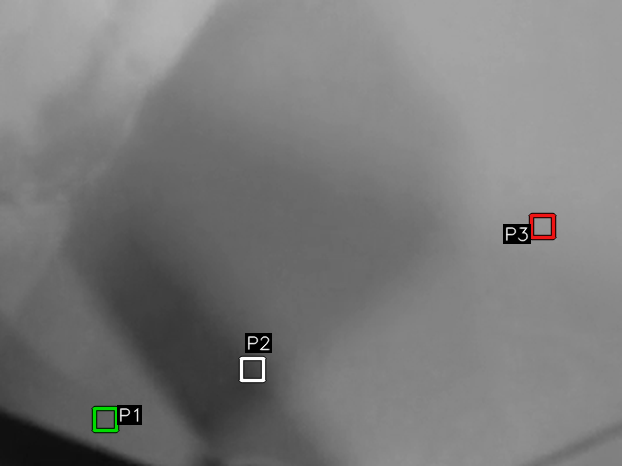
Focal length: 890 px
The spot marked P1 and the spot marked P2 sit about 2.5 cm from each other.
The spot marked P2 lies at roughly 10.0 cm from the camera.
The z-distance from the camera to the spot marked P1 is 11.2 cm.
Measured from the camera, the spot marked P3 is 8.4 cm away.
